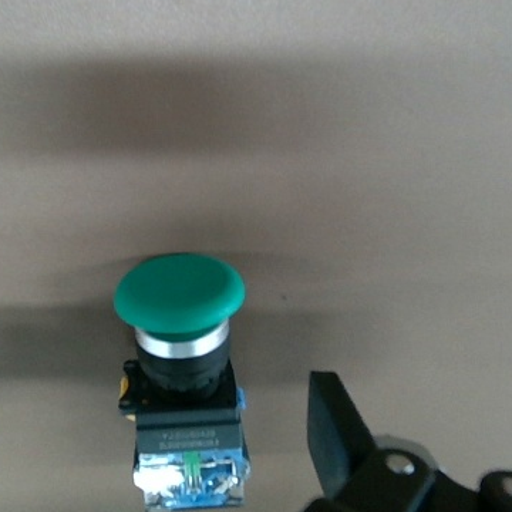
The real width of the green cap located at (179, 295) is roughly 0.04 metres.
